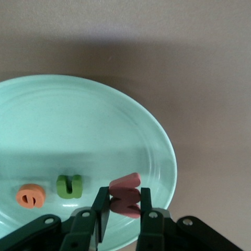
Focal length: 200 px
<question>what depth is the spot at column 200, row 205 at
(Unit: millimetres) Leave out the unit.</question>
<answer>238</answer>
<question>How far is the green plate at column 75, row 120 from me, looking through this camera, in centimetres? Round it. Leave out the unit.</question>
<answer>18</answer>
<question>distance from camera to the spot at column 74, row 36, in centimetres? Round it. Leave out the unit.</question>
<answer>16</answer>
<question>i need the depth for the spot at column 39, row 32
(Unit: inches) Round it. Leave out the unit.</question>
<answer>6</answer>
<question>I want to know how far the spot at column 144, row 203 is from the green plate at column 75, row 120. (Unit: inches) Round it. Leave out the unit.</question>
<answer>4</answer>
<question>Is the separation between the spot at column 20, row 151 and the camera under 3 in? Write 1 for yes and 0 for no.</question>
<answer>0</answer>
